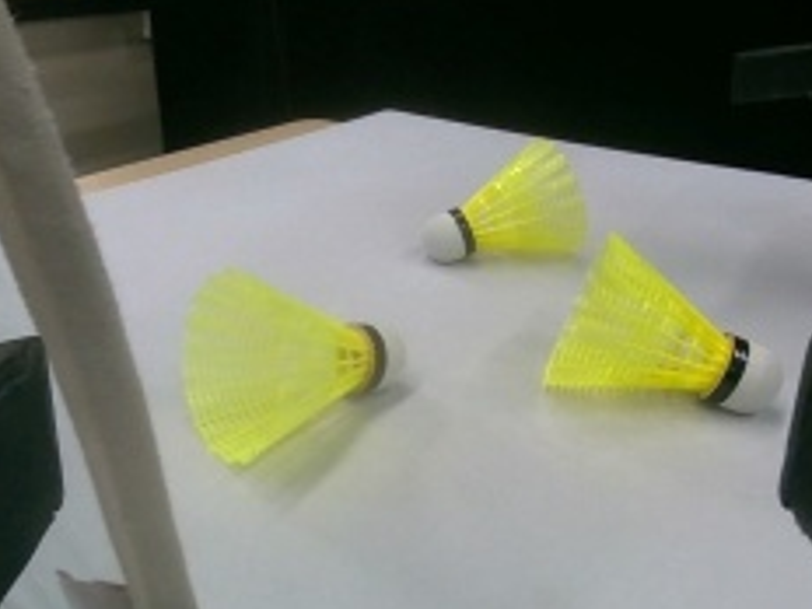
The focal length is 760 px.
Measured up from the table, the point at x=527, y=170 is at 0.047m.
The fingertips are 0.107m off the table.
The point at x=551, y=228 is 0.022m above the table.
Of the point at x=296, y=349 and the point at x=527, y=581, the point at x=296, y=349 is higher.
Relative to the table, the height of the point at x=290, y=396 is 0.021m.
